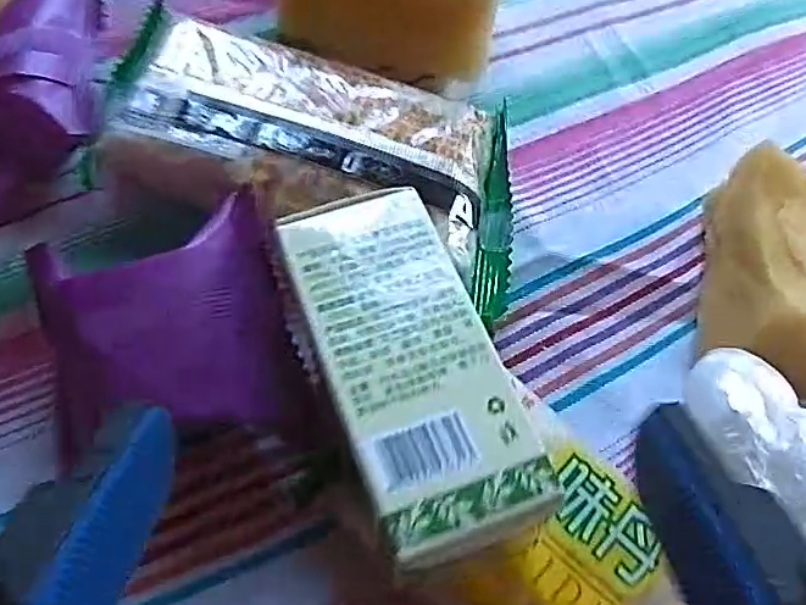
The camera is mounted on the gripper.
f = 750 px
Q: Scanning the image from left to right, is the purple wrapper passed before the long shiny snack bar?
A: yes
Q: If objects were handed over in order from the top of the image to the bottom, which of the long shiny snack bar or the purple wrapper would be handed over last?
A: the purple wrapper
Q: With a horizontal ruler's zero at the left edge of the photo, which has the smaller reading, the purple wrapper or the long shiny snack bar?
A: the purple wrapper
